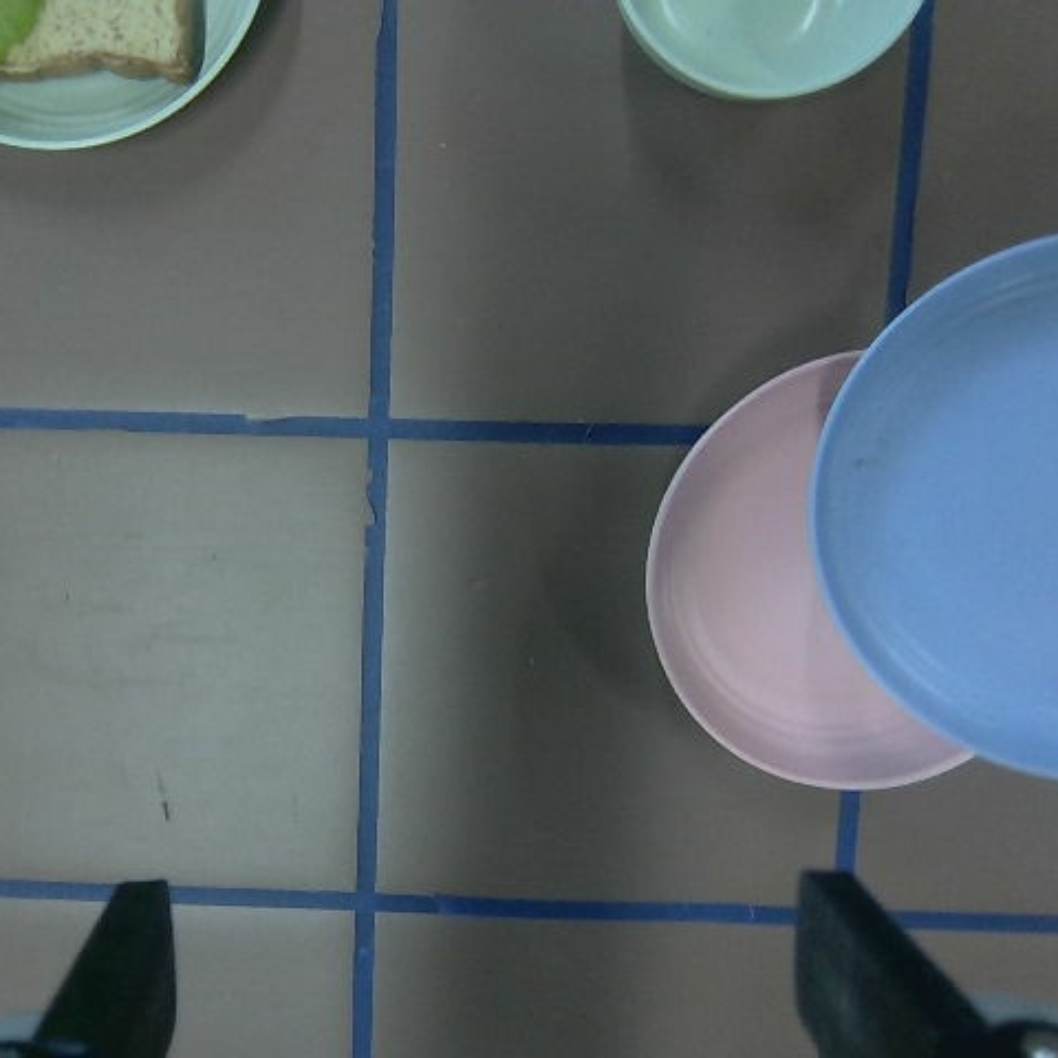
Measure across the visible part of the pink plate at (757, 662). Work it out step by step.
Actual size ≈ 18.5 cm
Edge pixels: (732, 409), (837, 787)
Size in pixels = √((837 - 732)² + (787 - 409)²) = 392 px
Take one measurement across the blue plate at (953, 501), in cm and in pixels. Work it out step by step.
Actual size ≈ 19.0 cm
Edge pixels: (954, 278), (954, 737)
Size in pixels = 737 - 278 = 459 px
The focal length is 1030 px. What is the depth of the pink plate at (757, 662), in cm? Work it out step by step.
Depth = focal length × actual size / size in pixels = 1030 × 18.5 / 392 = 48.6 cm
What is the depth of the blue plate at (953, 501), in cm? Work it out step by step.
Depth = focal length × actual size / size in pixels = 1030 × 19.0 / 459 = 42.6 cm
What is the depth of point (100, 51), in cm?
43.9
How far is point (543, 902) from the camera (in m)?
0.516
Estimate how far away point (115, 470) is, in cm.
48.9
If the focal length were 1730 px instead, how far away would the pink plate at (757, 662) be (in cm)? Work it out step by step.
Depth = focal length × actual size / size in pixels = 1730 × 18.5 / 392 = 81.6 cm
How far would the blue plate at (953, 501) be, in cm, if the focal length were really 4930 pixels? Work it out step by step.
Depth = focal length × actual size / size in pixels = 4930 × 19.0 / 459 = 204.1 cm
